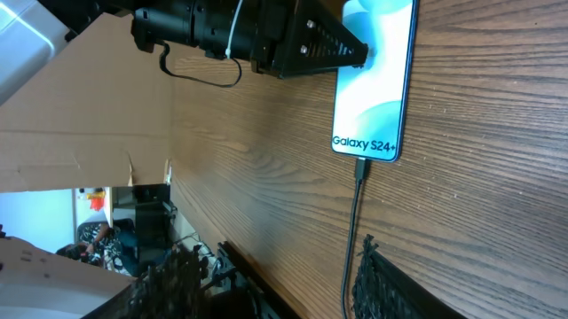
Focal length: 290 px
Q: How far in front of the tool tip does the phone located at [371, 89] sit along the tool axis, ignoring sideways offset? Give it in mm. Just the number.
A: 212
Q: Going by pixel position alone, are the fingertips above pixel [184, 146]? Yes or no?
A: No.
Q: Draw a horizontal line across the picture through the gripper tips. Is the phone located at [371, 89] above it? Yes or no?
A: Yes.
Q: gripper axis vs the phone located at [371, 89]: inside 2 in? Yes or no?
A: No.
